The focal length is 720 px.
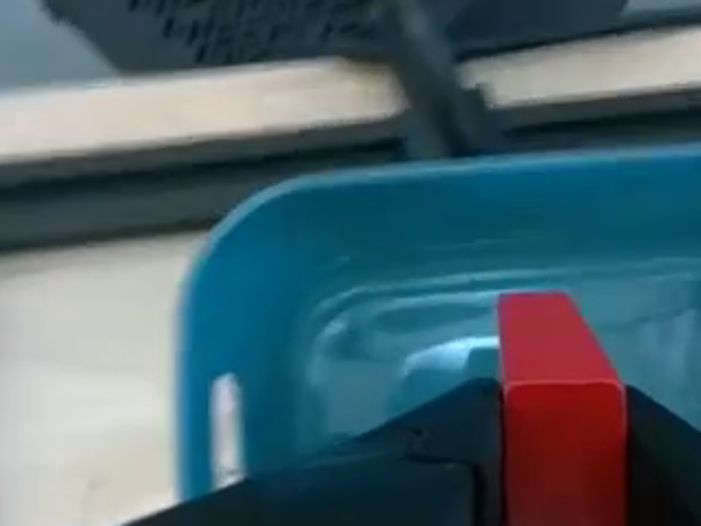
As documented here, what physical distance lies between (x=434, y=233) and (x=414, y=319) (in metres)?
0.028

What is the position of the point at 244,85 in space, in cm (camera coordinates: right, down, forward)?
(-2.8, -4.8, 20.7)

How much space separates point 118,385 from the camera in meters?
0.202

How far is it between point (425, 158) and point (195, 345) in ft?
0.263

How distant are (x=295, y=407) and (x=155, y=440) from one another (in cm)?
3.9

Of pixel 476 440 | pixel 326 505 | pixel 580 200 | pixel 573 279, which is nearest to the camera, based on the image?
pixel 326 505

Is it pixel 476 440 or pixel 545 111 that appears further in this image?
pixel 545 111

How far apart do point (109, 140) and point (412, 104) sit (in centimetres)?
8.2

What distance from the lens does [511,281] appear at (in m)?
0.189

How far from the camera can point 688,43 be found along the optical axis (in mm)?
193

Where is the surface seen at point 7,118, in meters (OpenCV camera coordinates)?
(-0.090, -0.039, 0.214)

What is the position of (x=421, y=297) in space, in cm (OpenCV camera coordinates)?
(1.9, 0.9, 19.1)

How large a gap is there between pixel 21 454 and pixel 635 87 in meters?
0.190

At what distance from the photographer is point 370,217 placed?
6.36 inches

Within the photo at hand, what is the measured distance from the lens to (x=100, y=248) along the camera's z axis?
21.0cm

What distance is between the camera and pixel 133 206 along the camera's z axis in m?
0.203

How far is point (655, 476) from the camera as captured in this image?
0.225ft

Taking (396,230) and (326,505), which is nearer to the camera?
(326,505)

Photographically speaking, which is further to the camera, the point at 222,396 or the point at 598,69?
the point at 598,69

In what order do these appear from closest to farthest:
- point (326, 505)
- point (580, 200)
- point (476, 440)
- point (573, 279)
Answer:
point (326, 505) < point (476, 440) < point (580, 200) < point (573, 279)

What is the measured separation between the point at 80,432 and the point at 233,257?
0.079m

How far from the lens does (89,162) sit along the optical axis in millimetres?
206

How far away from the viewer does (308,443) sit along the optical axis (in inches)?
7.29
